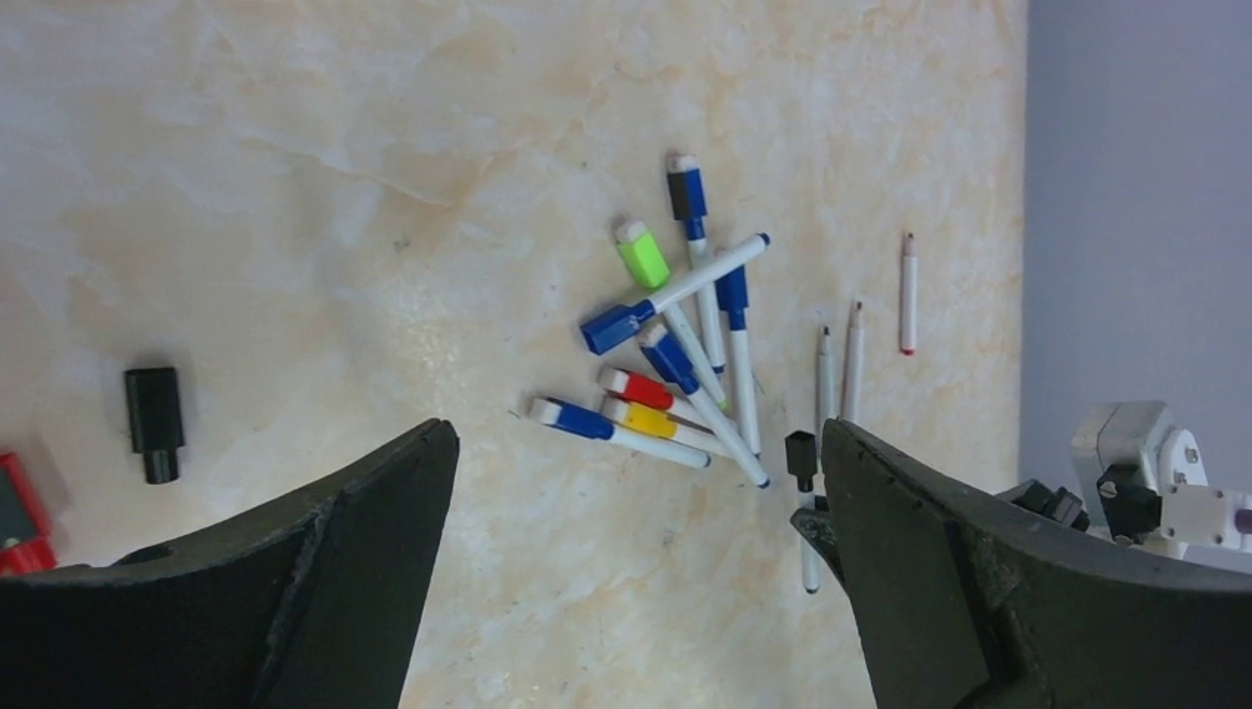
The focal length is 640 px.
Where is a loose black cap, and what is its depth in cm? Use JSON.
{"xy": [152, 420], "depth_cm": 18.2}
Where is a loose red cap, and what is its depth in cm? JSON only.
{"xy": [19, 511], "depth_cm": 16.6}
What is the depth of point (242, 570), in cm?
6.9
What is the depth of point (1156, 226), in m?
0.549
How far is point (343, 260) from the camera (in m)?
0.220
